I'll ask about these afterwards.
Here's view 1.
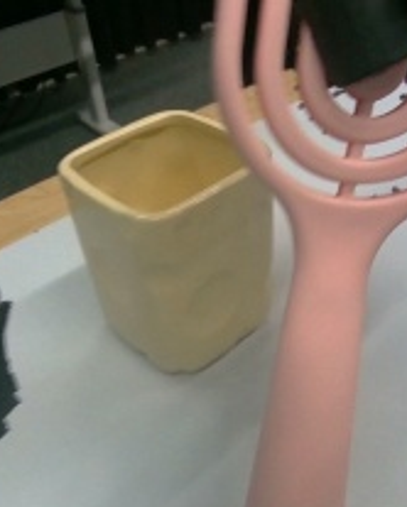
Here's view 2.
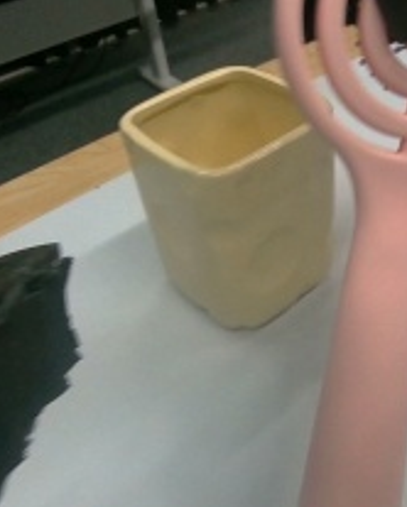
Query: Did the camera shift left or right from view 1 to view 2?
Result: left
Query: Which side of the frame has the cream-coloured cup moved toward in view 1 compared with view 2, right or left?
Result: left
